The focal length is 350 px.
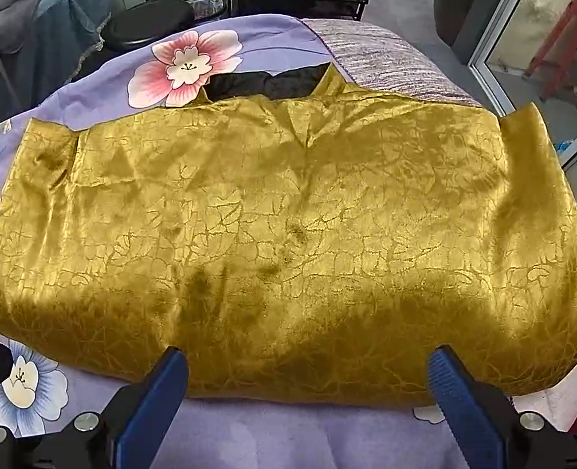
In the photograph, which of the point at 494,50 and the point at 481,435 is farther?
the point at 494,50

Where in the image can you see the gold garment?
(286, 249)

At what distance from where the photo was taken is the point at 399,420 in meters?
0.243

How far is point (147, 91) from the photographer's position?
420 mm

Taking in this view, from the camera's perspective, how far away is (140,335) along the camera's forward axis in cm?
22.3

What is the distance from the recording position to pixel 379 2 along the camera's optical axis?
6.688 feet

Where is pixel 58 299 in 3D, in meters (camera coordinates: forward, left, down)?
(0.223, 0.174, 0.046)

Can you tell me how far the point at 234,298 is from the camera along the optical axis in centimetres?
21.4

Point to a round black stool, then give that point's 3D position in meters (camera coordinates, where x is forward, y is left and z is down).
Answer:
(148, 26), at (0.921, 0.450, -0.667)

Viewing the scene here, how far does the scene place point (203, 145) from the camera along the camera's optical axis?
0.267 metres

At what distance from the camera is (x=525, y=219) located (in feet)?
0.685

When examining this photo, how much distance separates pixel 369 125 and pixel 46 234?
28.2cm

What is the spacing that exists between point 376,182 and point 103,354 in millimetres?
229

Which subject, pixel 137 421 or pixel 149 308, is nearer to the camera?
pixel 137 421

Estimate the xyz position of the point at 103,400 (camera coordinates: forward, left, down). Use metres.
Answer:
(0.273, 0.176, 0.153)

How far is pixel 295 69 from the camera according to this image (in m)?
0.353

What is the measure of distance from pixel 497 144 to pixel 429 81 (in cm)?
16.7

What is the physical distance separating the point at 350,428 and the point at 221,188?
209mm
